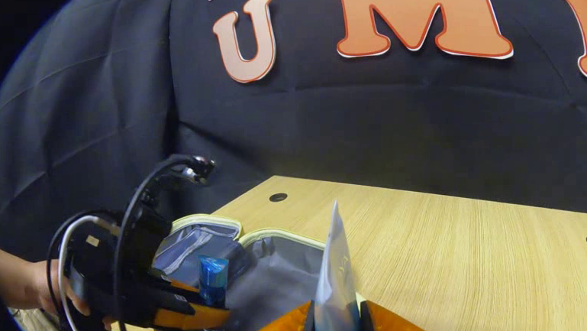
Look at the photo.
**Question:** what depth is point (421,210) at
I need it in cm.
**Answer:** 50.4 cm.

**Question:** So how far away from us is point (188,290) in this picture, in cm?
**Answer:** 22.9 cm.

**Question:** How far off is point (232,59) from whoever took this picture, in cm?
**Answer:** 66.7 cm.

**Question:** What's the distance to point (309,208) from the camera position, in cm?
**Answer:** 62.1 cm.

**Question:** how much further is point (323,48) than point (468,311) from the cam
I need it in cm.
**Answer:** 29.7 cm.

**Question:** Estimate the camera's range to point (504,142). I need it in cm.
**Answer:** 39.5 cm.

